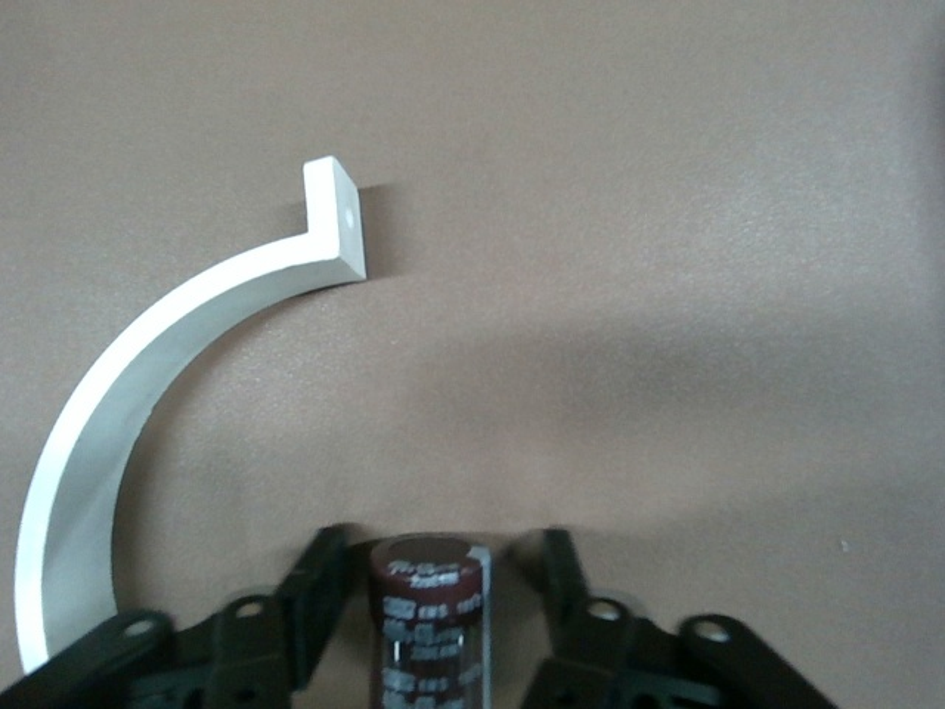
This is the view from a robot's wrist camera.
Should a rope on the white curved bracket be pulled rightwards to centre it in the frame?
yes

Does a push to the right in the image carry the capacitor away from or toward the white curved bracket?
away from

